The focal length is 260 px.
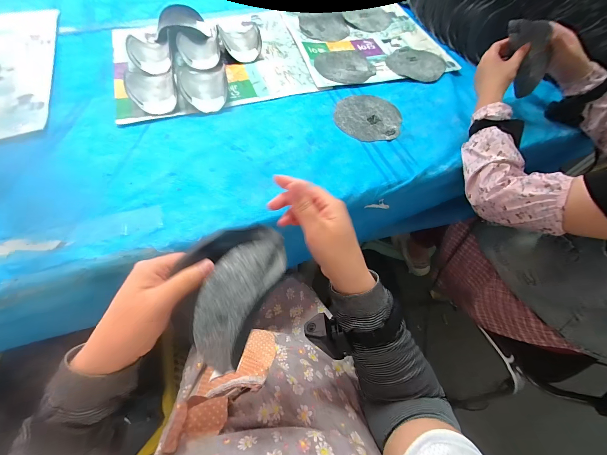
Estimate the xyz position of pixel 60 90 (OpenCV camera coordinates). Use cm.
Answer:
(-53.1, -29.9, 57.6)

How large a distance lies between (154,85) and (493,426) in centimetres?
167.8

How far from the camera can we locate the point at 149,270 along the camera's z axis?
254 millimetres

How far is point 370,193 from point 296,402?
34.3cm

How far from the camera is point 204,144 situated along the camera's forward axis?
0.51m

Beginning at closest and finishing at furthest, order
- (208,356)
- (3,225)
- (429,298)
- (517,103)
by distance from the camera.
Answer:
(208,356), (3,225), (517,103), (429,298)

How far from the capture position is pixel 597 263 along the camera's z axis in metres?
0.43

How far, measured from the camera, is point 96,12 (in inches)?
29.61

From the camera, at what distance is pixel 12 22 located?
2.303ft

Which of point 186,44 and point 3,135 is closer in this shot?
point 3,135

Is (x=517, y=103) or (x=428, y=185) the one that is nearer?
(x=428, y=185)

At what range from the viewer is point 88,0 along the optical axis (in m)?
0.80

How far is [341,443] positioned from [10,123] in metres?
0.78

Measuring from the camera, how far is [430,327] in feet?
3.61

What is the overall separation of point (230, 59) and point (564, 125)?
0.79 m

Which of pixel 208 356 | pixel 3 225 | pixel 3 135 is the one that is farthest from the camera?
pixel 3 135

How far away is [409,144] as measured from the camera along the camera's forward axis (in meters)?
0.54

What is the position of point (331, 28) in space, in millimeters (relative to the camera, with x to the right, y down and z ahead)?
(81, -571, 753)

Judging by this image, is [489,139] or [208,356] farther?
[489,139]

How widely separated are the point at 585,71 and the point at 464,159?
0.28 metres

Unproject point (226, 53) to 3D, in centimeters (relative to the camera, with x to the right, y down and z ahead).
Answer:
(-19.0, -42.6, 64.6)

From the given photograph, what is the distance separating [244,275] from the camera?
0.25 metres

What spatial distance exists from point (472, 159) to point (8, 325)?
0.81 meters
